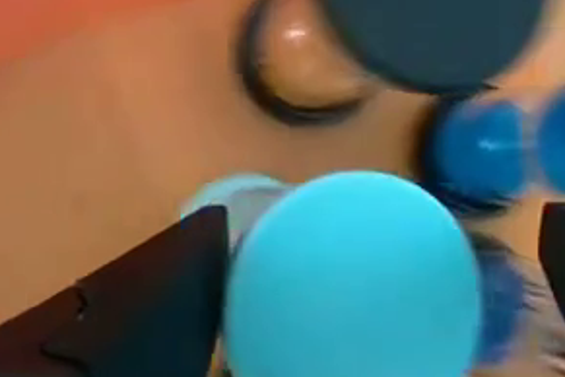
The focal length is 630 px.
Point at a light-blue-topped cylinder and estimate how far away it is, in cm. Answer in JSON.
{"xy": [356, 288], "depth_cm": 9.8}
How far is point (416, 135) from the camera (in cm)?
21.4
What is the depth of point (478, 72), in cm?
10.9
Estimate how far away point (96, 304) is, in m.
0.070
